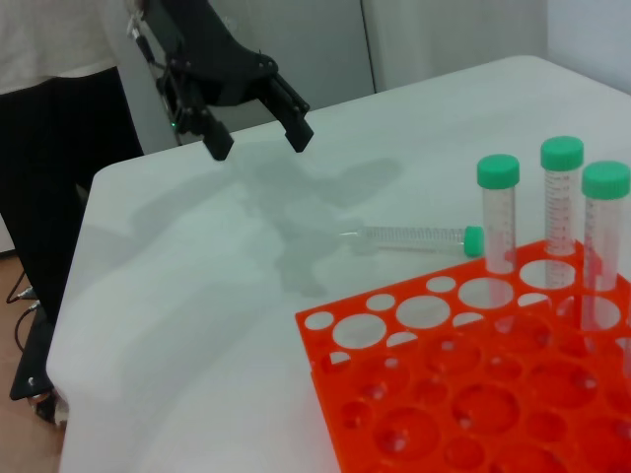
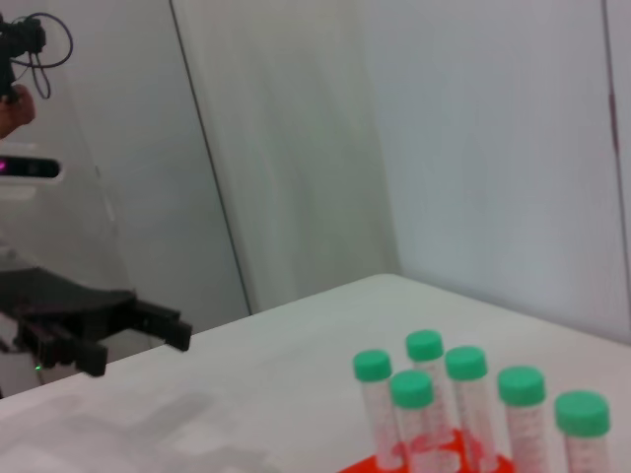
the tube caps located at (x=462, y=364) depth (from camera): 31.0 centimetres
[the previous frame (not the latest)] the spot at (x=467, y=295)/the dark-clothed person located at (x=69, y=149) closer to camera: the spot at (x=467, y=295)
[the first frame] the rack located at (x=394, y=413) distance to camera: 28.5 centimetres
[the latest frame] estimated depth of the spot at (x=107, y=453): 56.3 centimetres
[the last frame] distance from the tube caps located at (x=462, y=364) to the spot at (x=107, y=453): 39.6 centimetres
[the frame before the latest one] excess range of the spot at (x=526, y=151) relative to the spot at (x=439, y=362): 30.6 centimetres
